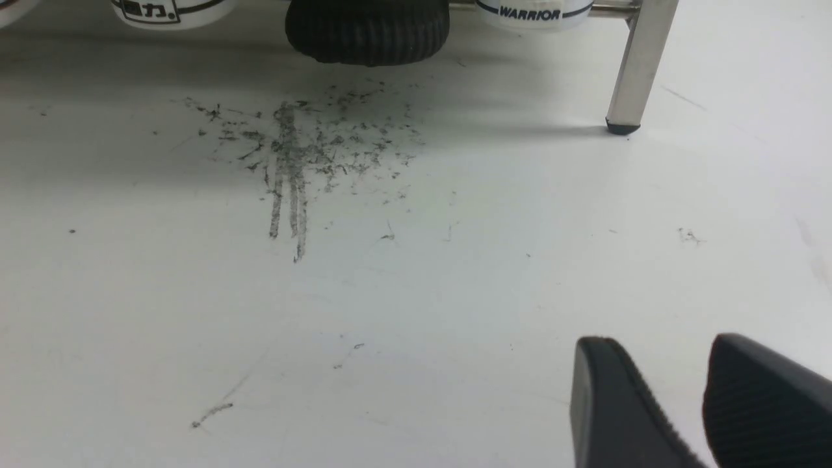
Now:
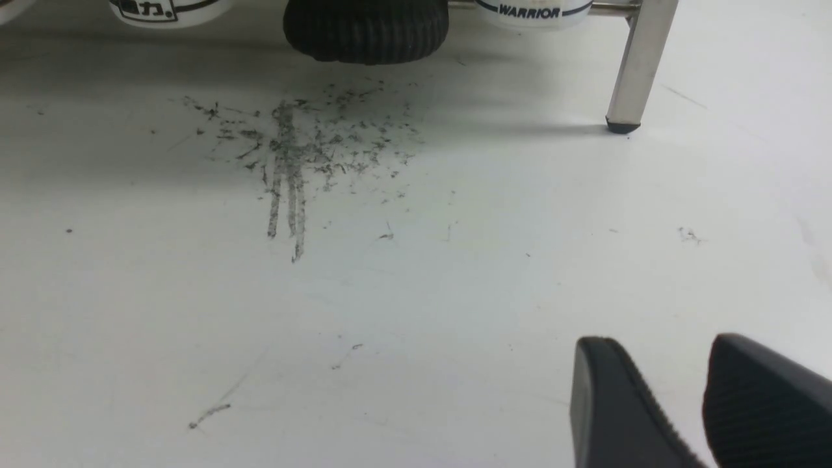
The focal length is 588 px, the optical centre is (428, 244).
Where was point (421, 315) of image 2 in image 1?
[422, 315]
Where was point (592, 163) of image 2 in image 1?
[592, 164]
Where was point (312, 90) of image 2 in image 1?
[313, 91]
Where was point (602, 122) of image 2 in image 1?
[602, 123]
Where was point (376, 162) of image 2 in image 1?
[377, 163]
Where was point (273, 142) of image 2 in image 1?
[274, 142]
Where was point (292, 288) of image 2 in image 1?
[294, 288]
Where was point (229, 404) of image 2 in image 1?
[231, 403]
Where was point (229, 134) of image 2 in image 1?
[230, 135]
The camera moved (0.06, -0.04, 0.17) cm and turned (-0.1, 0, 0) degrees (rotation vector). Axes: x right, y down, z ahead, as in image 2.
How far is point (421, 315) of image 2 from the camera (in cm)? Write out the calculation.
In image 1: (422, 315)
Lens distortion: small
Corrected for the turn = (422, 315) rotated by (0.1, 0, 0) degrees = (422, 314)
Disparity in x = 422 − 421 = 1 px, too small to triangulate
Estimated depth ≈ 27.7 cm
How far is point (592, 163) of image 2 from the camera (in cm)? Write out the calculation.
In image 1: (592, 164)
Lens distortion: small
Corrected for the turn = (592, 164) rotated by (0.1, 0, 0) degrees = (592, 163)
Disparity in x = 592 − 592 = 0 px, too small to triangulate
Estimated depth ≈ 36.8 cm
